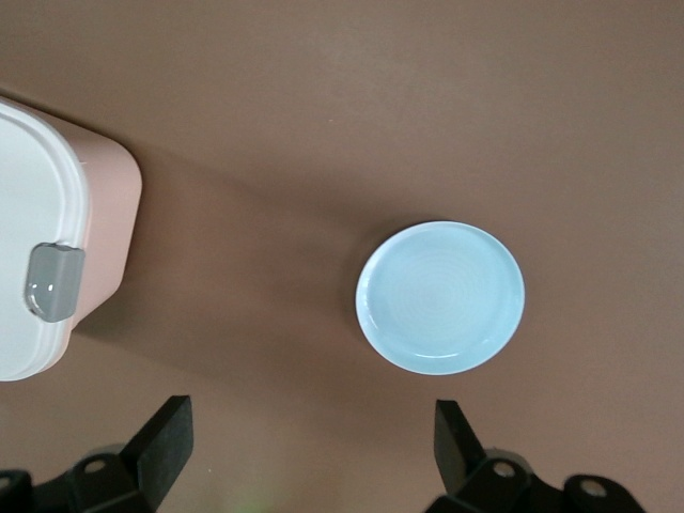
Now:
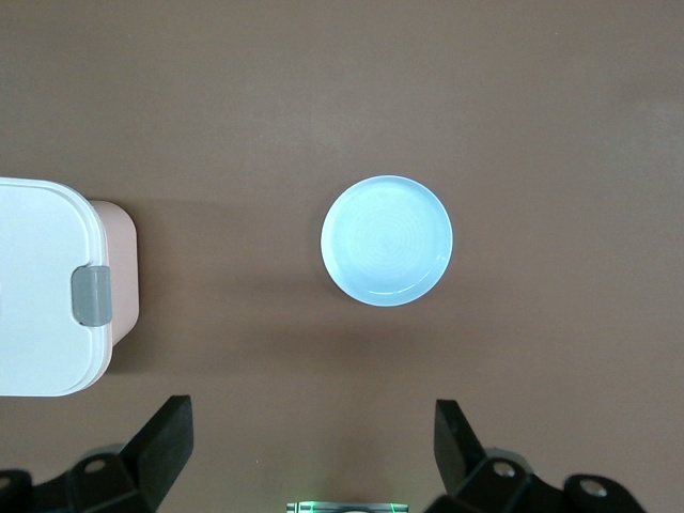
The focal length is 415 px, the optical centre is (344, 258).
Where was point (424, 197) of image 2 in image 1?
[504, 263]
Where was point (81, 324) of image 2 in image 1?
[32, 312]
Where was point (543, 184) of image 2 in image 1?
[652, 294]
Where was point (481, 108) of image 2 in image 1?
[620, 179]
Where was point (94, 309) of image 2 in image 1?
[52, 301]
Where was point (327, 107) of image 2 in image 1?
[427, 111]
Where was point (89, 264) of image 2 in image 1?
[59, 242]
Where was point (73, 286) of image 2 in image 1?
[31, 265]
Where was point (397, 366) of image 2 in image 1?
[395, 429]
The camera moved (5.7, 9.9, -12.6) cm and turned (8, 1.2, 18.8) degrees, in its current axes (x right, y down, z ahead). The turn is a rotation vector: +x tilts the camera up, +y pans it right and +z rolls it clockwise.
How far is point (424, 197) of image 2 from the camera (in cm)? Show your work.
Same point in image 1: (504, 263)
Lens distortion: small
Without the rotation = (504, 263) rotated by (-8, -1.2, -18.8) degrees = (497, 270)
Shift in x = 497 - 424 = 73 px
Pixels from centre = 497 - 344 = 153 px
Depth = (focal length * move right - pixels from centre * move ahead) / shift = (415 * 5.7 - 153 * (-12.6)) / 73 = (2365.5 - (-1927.8)) / 73 = 4293.3 / 73 = 58.8 cm
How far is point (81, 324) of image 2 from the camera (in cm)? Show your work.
Same point in image 1: (32, 312)
Lens distortion: small
Without the rotation = (32, 312) rotated by (-8, -1.2, -18.8) degrees = (49, 480)
Shift in y = 480 - 324 = 156 px
Pixels from centre = 480 - 258 = 222 px
Depth = (focal length * move down - pixels from centre * move ahead) / shift = (415 * 9.9 - 222 * (-12.6)) / 156 = (4108.5 - (-2797.2)) / 156 = 6905.7 / 156 = 44.3 cm
